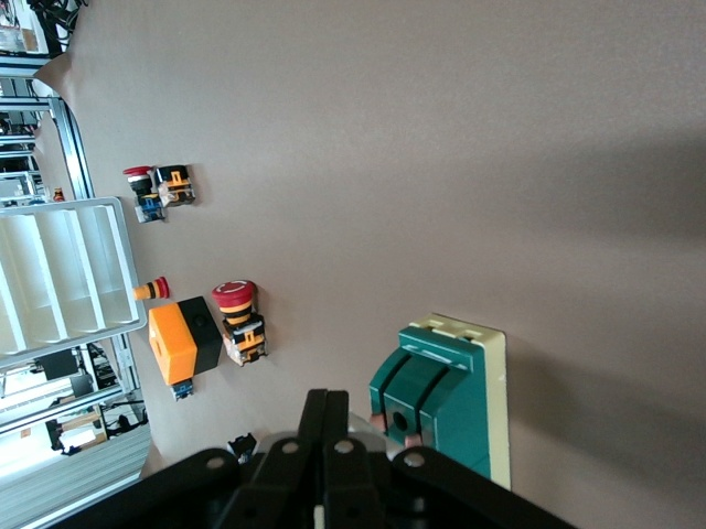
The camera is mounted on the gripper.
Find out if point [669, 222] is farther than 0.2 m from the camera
no
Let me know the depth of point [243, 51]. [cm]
It's 31.6 cm away.
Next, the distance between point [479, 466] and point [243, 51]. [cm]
31.3 cm or so.
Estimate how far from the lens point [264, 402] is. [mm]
It's roughly 455 mm from the lens.
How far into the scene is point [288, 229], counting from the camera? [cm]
Roughly 32.2 cm.
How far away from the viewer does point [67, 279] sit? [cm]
Around 83.7 cm.
